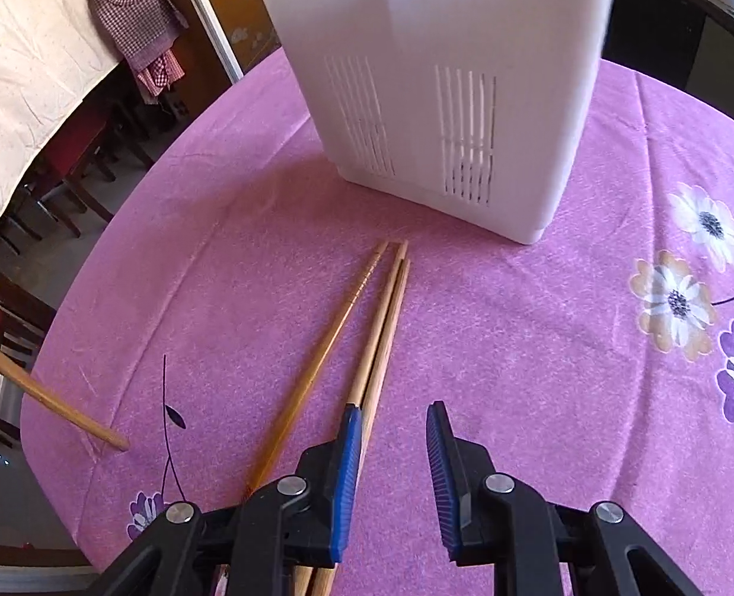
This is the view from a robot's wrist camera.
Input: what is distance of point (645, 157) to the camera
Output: It's 0.194 m away.
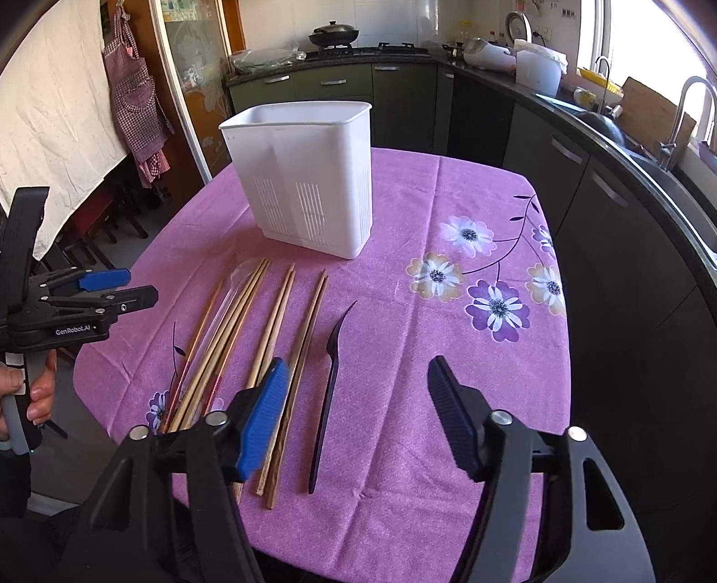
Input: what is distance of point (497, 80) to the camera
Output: It's 0.778 m away.
